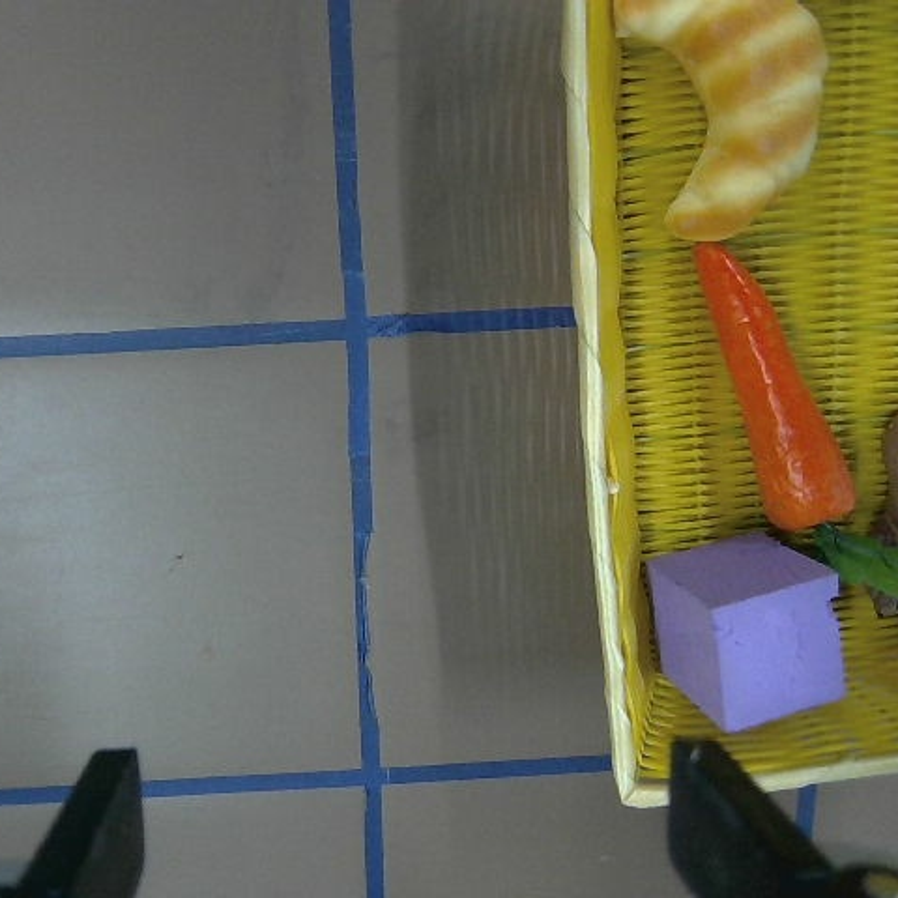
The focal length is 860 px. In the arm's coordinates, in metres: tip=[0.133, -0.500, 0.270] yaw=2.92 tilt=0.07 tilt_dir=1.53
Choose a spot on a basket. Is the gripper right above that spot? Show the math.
Basket: pixel (837, 251)
Spot straight below the gripper: (355, 481)
Gap right in the picture: about 0.227 m
Gap up in the picture: about 0.108 m
Picture right, in the arm's axes = (cos(yaw), sin(yaw)) = (cos(2.92), sin(2.92)) = (-0.976, 0.220)
Picture up, in the arm's axes = (-sin(yaw), cos(yaw)) = (-0.220, -0.976)
Move = gap right * picture right + gap up * picture up = 0.227 * (-0.976, 0.220) + 0.108 * (-0.220, -0.976) = (-0.245, -0.055) m
Goal = tip + move = (0.133, -0.500) + (-0.245, -0.055) = (-0.112, -0.555) m
Distance to move = sqrt((-0.245)^2 + (-0.055)^2) = 0.251 m
Lined up (within 0.02 m)? 0.251 >= 0.02, so no
